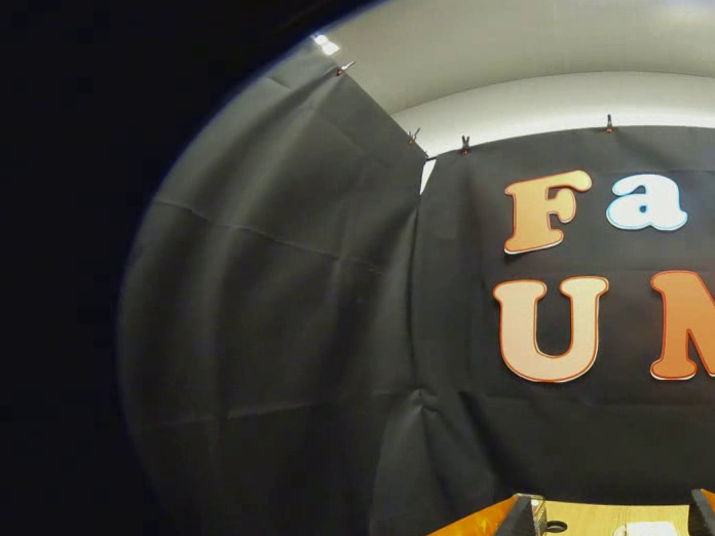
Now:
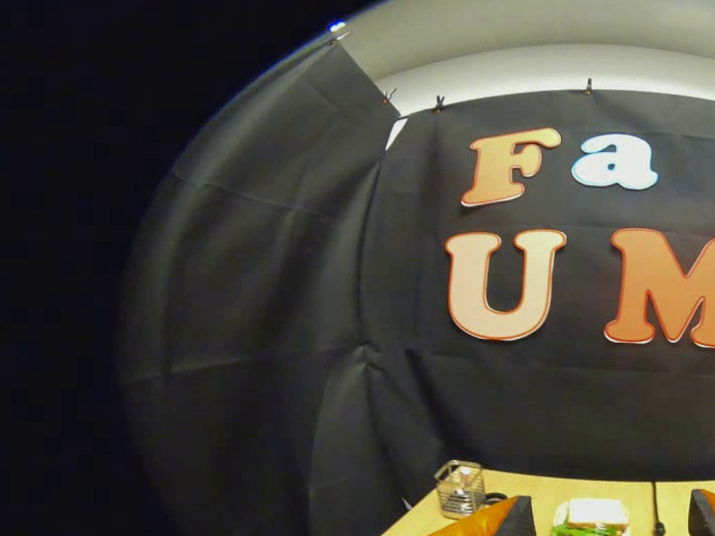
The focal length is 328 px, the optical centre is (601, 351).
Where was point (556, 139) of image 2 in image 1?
[587, 182]
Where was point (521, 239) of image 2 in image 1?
[566, 286]
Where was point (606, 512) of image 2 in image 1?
[660, 533]
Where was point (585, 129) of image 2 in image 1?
[613, 171]
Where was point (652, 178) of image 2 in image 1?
[683, 218]
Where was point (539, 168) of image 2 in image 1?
[575, 213]
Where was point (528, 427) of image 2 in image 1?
[582, 460]
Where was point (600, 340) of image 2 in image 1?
[646, 378]
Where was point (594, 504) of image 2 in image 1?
[648, 526]
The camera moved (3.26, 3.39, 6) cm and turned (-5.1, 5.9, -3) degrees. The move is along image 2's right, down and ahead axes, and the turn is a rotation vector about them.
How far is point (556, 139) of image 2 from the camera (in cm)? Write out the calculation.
In image 1: (587, 182)
Lens distortion: too large to triangulate
Depth by eye ~ 75.3 cm
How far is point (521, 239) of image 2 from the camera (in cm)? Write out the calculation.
In image 1: (566, 286)
Lens distortion: too large to triangulate
Depth by eye ~ 77.3 cm
